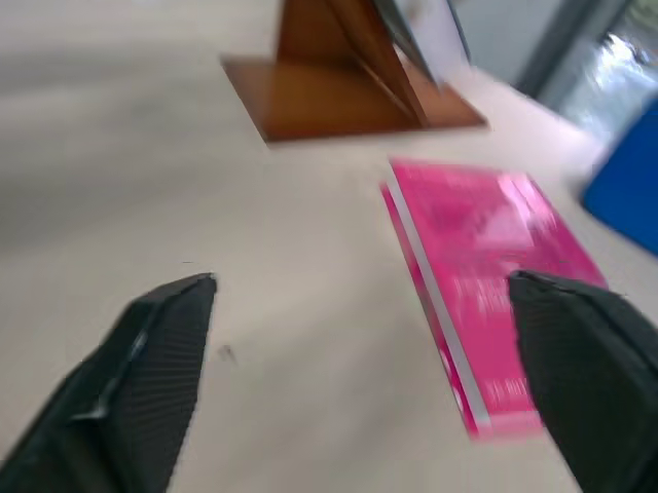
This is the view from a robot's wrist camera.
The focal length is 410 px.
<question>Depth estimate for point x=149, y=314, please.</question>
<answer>2.8 inches</answer>
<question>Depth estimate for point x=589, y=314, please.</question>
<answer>2.8 inches</answer>
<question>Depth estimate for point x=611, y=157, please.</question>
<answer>15.0 inches</answer>
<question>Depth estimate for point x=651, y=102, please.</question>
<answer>13.8 inches</answer>
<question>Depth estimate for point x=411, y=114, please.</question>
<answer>18.2 inches</answer>
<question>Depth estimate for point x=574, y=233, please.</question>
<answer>15.1 inches</answer>
